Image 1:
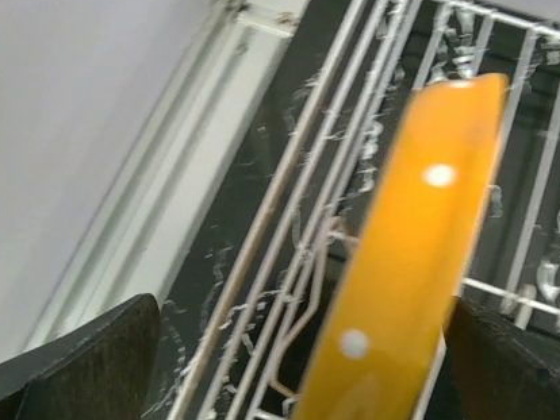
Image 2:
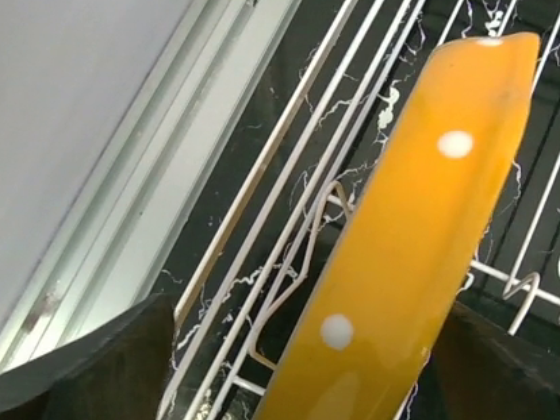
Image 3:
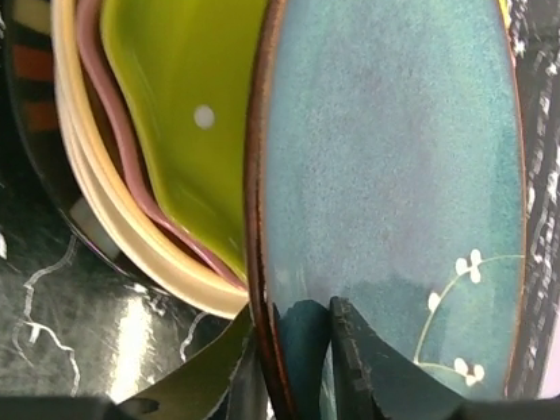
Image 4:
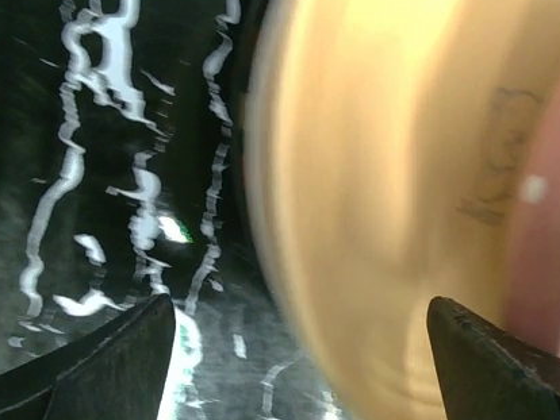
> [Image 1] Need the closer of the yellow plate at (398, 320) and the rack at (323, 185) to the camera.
The yellow plate.
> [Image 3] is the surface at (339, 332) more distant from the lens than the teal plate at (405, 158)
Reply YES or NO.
NO.
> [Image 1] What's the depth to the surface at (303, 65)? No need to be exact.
~380 mm.
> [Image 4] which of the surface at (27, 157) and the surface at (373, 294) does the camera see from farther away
The surface at (27, 157).
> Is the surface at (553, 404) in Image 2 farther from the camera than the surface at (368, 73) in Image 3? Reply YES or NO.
NO.
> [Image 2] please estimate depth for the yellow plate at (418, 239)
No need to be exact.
~106 mm.
